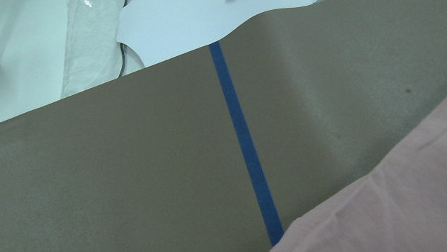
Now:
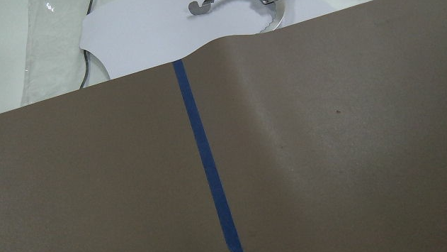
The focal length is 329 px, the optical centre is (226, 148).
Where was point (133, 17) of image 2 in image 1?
[169, 5]
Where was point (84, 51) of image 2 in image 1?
[121, 44]
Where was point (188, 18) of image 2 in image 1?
[226, 2]
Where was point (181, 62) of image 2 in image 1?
[218, 44]
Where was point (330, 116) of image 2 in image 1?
[398, 96]
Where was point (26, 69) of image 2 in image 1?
[66, 66]
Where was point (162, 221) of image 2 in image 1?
[199, 223]
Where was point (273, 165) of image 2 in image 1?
[328, 157]
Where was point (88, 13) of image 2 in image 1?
[124, 5]
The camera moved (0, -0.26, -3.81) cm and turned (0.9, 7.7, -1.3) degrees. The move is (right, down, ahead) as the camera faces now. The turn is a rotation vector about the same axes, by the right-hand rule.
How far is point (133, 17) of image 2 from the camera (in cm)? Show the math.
Match in image 1: (169, 5)
Lens distortion: small
With the camera's turn undone = (169, 5) rotated by (-0.9, -7.7, 1.3) degrees = (126, 5)
Shift in y = 5 − 17 = -12 px
Pixels from centre = 5 − 148 = -143 px
Depth = (focal length × move down − pixels from centre × move ahead) / shift = (329 × (-0.26) − (-143) × (-3.81)) / (-12) = (-85.54 − 544.83) / (-12) = -630.37 / (-12) = 52.5 cm
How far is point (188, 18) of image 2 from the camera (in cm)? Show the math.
Match in image 1: (226, 2)
Lens distortion: small
With the camera's turn undone = (226, 2) rotated by (-0.9, -7.7, 1.3) degrees = (185, 6)
Shift in y = 6 − 18 = -12 px
Pixels from centre = 6 − 148 = -142 px
Depth = (focal length × move down − pixels from centre × move ahead) / shift = (329 × (-0.26) − (-142) × (-3.81)) / (-12) = (-85.54 − 541.02) / (-12) = -626.56 / (-12) = 52.2 cm
